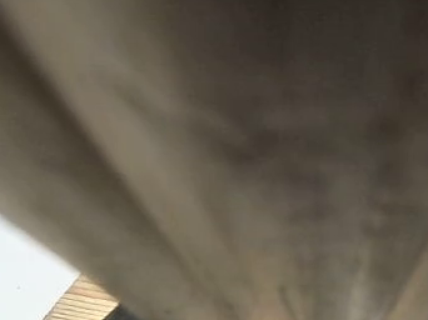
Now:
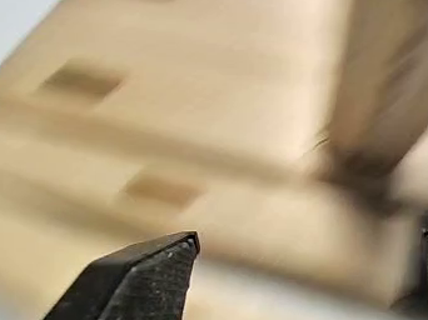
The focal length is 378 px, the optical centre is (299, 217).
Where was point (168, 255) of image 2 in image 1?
on the gripper
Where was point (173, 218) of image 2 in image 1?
out of view
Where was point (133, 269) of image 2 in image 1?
on the gripper
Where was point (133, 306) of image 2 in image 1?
on the gripper
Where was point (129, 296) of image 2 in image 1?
on the gripper
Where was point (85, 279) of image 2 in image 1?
on the gripper
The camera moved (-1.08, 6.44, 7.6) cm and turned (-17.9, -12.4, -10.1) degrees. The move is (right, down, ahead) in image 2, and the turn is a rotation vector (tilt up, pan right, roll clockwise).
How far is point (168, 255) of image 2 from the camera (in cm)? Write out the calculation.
Same point in image 1: it moves with the camera, so can't triangulate
Estimated depth ≈ 8.1 cm
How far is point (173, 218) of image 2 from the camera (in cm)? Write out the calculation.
Same point in image 1: out of view, so can't triangulate
Estimated depth ≈ 14.9 cm
